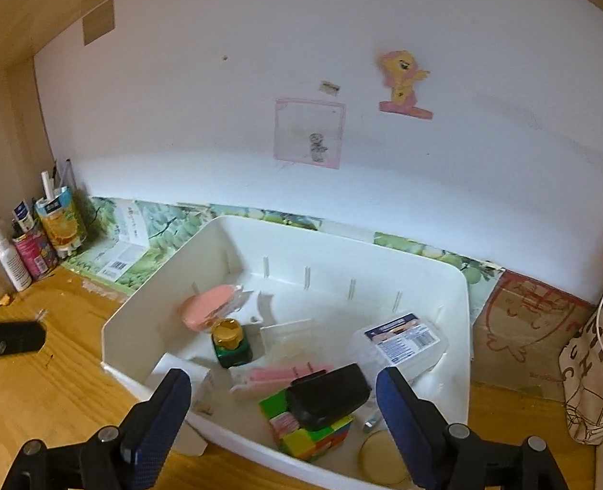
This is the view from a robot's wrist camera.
Depth reading at the colourful cube @ [309, 434], in centimeters? Number only. -> 18.1
Figure out the depth difference between the surface at [293, 222] and the closer green jar @ [233, 341]
Measure in centimeters. Number only. -> 8.3
Now determine: the surface at [221, 115] or the black case @ [328, 393], which is farther from the camera? -> surface at [221, 115]
If I drew a straight line from the green jar @ [233, 341] to the white bin @ [462, 300], how long would it be, in centimeters? Number only. -> 23.5
How far into the scene is the white bin @ [462, 300], counting from the camera, in centimeters? Number only. -> 26.3
Quick one: depth of the labelled box @ [405, 338], in centimeters? Number only. -> 25.4
